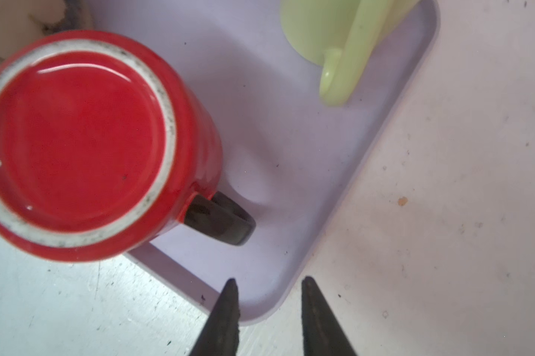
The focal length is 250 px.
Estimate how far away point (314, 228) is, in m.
0.176
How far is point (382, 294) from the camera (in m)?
0.181
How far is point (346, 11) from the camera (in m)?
0.130
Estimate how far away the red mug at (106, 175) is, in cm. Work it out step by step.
Physical size ≈ 7.8 cm
Edges: (92, 31), (115, 254)
Size in the image = √((115 - 92)² + (254 - 31)²) = 224 px
Depth = focal length × physical size / size in the image = 250 × 7.8 / 224 = 8.7 cm
